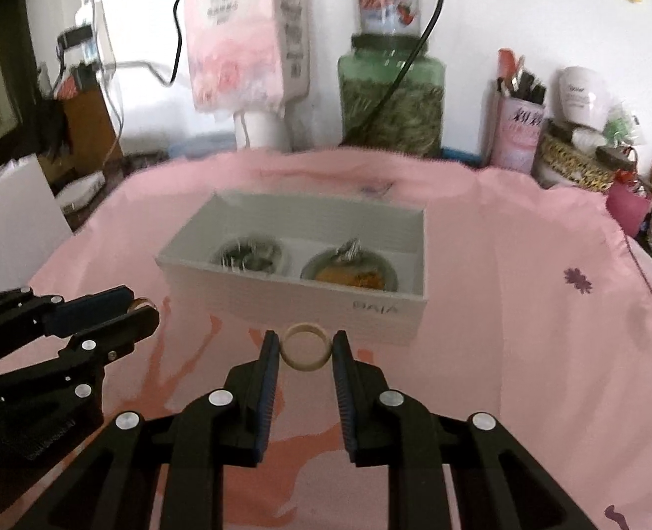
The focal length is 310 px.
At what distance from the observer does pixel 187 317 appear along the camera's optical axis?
21.2cm

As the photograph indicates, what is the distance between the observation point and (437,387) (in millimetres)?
163

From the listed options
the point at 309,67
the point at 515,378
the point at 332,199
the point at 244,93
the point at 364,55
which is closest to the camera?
the point at 515,378

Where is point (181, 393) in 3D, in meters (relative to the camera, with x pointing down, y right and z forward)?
(0.083, -0.091, 0.167)

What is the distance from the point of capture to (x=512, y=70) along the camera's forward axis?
25.4 centimetres

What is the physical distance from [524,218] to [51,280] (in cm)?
53.5

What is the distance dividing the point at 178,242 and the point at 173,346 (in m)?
0.080

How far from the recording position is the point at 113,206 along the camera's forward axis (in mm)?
330

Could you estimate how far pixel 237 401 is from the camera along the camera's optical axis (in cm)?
7.5

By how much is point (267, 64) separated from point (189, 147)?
23.8 cm

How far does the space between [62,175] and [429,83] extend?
2.643 meters

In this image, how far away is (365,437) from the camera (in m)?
0.067

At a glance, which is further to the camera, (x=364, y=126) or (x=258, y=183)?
(x=258, y=183)

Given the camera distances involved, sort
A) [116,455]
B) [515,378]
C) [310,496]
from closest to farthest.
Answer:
[116,455], [310,496], [515,378]

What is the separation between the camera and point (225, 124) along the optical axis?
1.482ft

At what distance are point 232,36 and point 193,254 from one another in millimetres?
246

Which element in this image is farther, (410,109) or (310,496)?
(410,109)

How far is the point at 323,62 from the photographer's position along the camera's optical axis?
340mm

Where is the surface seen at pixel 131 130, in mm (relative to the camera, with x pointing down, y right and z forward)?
(-294, -415, 510)

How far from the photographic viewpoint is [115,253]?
276 mm

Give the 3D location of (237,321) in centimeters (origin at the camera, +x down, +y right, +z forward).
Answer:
(4.0, -6.3, 20.8)

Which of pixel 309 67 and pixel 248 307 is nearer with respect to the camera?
pixel 248 307

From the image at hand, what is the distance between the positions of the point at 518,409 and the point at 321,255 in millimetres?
182
